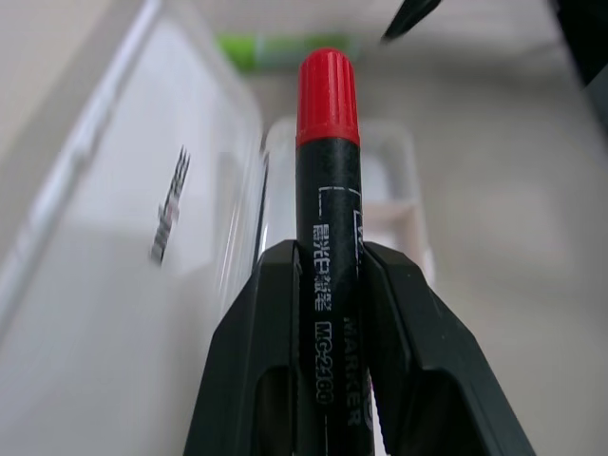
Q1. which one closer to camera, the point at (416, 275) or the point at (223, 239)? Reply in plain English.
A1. Of the point at (223, 239) and the point at (416, 275), the one nearer the lens is the point at (416, 275).

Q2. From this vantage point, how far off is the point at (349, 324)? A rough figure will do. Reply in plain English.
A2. Seen from the camera, the point at (349, 324) lies at a depth of 82 mm.

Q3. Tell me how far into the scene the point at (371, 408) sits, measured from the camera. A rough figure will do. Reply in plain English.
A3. Looking through the camera, the point at (371, 408) is about 81 mm away.

